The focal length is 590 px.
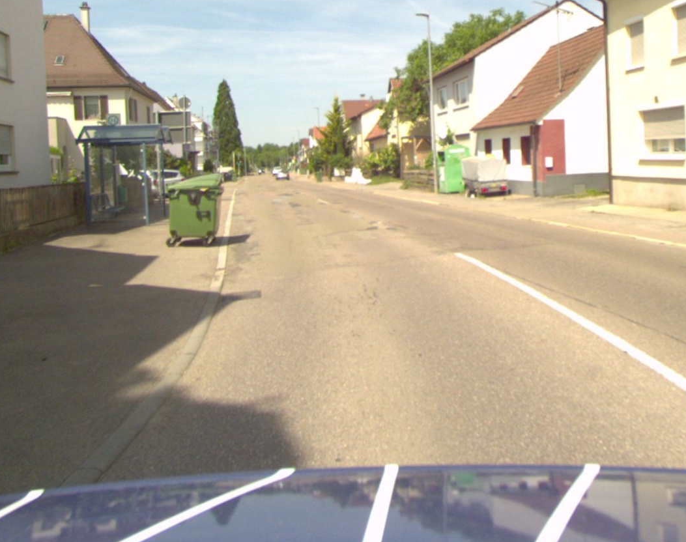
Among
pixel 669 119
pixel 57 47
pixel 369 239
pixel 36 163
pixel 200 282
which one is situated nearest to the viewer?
pixel 200 282

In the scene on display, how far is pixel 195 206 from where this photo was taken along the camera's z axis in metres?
12.3

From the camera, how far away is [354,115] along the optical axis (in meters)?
67.9

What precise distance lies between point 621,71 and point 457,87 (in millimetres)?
15065

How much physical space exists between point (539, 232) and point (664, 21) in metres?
6.36

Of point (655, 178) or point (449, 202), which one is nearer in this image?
point (655, 178)

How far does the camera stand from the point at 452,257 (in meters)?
9.61

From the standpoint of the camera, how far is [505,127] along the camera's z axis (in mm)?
22534

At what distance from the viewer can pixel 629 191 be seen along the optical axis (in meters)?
15.5

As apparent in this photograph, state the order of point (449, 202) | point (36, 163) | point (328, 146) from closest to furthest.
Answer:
1. point (36, 163)
2. point (449, 202)
3. point (328, 146)

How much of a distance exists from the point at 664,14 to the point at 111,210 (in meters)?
16.0

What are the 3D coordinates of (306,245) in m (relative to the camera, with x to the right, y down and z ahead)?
(-0.70, -0.59, 12.56)

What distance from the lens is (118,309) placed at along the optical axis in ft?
25.6

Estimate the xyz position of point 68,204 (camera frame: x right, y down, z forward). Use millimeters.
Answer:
(-7106, -1840, 16190)

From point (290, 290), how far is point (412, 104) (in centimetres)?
3158

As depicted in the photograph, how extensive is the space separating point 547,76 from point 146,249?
18065mm

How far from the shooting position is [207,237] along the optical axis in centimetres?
1246

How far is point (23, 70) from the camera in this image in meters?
18.3

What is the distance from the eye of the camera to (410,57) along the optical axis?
37860 millimetres

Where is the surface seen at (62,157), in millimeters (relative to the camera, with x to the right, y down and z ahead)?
(-14869, -6252, 32740)

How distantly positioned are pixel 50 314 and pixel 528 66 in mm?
24214

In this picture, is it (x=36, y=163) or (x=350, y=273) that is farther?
(x=36, y=163)

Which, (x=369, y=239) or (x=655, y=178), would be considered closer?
(x=369, y=239)
